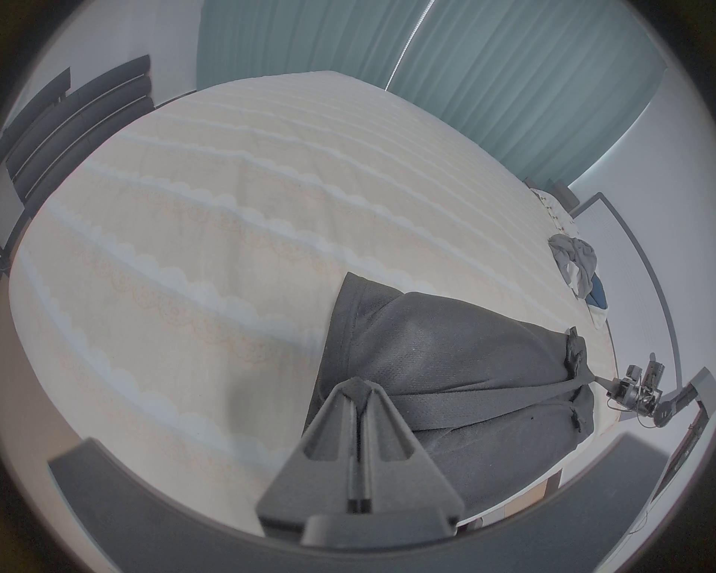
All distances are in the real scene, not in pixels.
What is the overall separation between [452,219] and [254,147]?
0.944 feet

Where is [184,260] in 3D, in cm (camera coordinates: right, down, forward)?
(-12.5, -1.9, 11.1)

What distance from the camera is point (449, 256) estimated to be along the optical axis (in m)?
0.218

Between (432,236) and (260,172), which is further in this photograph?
(432,236)

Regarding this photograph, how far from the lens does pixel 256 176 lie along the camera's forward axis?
0.170 meters

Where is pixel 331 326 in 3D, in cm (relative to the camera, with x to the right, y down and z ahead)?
(-1.7, 2.7, 13.1)

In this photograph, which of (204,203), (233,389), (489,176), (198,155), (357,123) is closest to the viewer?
(233,389)

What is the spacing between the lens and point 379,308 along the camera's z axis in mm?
144

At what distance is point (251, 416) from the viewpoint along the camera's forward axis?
0.090 metres

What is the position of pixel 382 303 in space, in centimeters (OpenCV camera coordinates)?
(2.0, 1.2, 14.8)

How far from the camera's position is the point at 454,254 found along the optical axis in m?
0.223

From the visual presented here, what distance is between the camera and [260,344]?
11.1cm

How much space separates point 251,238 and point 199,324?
7.5 centimetres

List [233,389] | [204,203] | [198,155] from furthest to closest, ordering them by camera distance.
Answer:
[198,155], [204,203], [233,389]

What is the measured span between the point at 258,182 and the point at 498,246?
370mm

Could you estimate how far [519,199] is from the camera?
57.8 centimetres

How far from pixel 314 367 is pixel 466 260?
21.9cm

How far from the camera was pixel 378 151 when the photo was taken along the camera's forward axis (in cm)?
28.1

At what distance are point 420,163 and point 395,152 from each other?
53 mm

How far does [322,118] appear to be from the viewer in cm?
28.8

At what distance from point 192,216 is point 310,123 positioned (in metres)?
0.263

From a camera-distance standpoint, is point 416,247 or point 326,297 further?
point 416,247

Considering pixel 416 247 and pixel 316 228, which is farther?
pixel 416 247
